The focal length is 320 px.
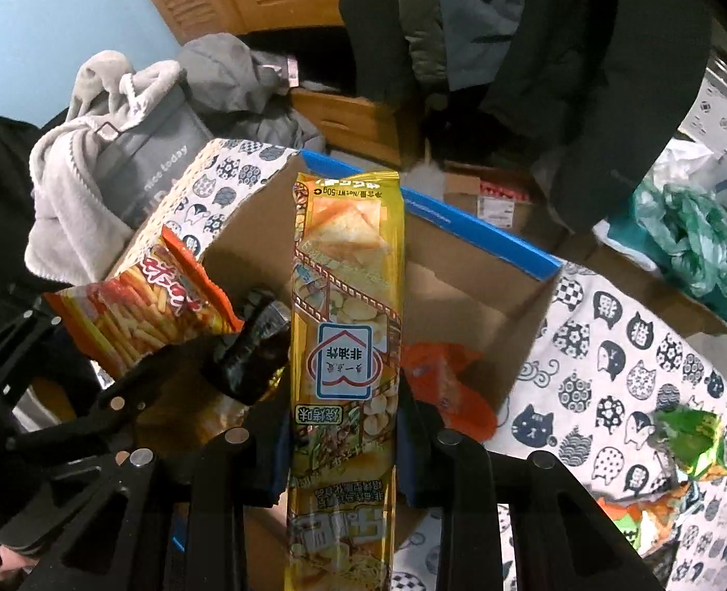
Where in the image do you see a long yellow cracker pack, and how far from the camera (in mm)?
(346, 325), 99 mm

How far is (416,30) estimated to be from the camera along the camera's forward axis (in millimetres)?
339

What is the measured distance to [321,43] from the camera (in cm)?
63.9

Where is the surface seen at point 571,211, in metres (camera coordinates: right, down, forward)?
(0.259, -0.103, 0.328)

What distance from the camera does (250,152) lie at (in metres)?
0.415

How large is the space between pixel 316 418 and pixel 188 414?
0.248m

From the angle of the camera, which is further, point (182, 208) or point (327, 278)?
point (182, 208)

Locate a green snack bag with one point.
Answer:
(689, 444)

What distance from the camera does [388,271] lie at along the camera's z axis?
0.344 ft

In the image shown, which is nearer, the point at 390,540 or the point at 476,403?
the point at 390,540

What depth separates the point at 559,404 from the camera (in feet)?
0.742

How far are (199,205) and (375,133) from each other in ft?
1.608

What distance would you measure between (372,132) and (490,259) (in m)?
0.633

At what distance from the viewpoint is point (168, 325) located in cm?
13.4

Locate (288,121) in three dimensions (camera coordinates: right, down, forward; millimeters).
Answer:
(-196, -472, 757)

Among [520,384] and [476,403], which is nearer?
[476,403]

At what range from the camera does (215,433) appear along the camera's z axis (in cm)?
25.1

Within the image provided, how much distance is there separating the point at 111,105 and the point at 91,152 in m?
0.191

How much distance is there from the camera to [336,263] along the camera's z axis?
104 millimetres
